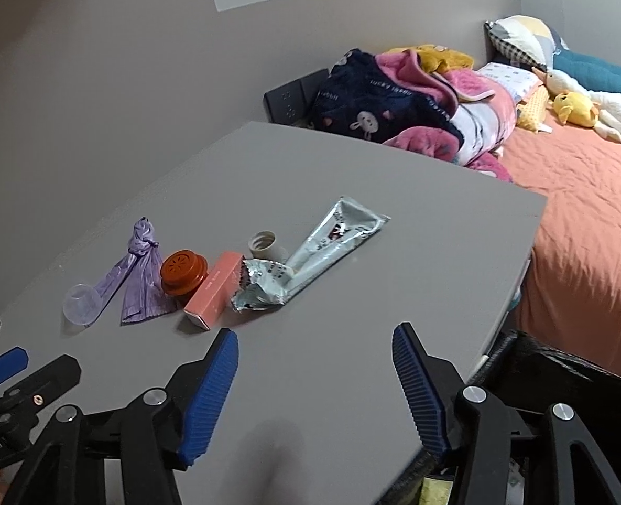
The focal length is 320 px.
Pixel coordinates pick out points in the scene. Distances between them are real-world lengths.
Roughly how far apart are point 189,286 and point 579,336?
2.641 ft

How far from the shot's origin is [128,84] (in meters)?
0.373

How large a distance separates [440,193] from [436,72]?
494 millimetres

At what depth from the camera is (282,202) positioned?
33.9 cm

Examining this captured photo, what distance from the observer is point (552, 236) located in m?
0.572

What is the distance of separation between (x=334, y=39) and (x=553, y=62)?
4.537 ft

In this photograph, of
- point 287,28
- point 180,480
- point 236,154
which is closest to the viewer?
point 180,480

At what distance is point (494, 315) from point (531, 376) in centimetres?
13.1

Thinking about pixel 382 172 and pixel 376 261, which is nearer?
pixel 376 261

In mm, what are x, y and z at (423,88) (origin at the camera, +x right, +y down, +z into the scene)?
(198, -290, 492)

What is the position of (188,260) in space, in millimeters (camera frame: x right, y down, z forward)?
(-101, 7, 254)

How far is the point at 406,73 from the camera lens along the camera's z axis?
50.9cm

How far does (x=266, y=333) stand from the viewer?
227 mm

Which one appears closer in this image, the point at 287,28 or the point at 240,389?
the point at 240,389

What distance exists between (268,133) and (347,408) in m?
0.432

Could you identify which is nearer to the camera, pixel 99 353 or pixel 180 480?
pixel 180 480

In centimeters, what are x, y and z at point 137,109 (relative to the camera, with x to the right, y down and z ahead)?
(-26.3, -21.6, 40.2)

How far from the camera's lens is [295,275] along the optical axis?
9.51 inches

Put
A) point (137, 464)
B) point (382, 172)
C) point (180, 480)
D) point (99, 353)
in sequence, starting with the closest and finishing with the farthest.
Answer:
point (137, 464) < point (180, 480) < point (99, 353) < point (382, 172)

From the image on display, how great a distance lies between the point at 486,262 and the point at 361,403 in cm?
14.4

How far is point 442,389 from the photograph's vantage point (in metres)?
0.079

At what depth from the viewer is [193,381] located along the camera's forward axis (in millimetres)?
86

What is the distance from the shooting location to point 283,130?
0.484m
